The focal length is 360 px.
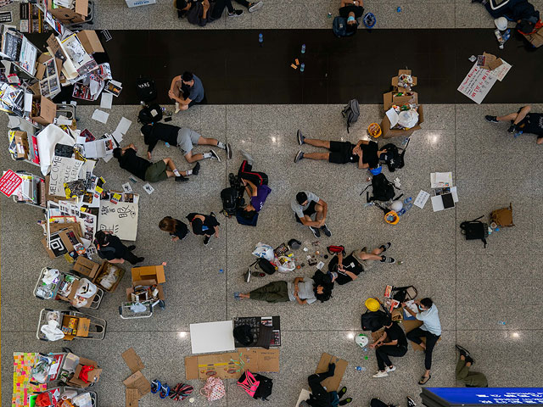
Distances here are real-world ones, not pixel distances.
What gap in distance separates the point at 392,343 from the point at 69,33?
689 cm

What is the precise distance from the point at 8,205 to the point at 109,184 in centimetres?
164

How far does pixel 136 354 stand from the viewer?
5738 millimetres

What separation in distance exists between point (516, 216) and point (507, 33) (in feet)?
9.61

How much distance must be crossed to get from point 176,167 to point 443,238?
440 cm

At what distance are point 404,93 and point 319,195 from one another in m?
2.08

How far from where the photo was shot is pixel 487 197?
5.84 meters

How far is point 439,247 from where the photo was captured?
19.1 feet

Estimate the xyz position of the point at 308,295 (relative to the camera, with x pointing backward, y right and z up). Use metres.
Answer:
(-5.59, 0.57, -1.41)

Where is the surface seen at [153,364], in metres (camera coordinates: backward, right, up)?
(-5.75, -1.87, -2.53)

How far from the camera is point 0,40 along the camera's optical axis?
5270 millimetres

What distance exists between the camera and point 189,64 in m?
5.84

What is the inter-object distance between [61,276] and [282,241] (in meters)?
3.33

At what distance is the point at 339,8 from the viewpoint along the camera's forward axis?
19.0 ft

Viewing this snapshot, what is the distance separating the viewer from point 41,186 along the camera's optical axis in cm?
544

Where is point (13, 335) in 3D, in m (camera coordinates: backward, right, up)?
(-5.78, -4.10, -2.09)

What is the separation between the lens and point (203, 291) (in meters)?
5.78

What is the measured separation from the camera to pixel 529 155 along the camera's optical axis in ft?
19.3
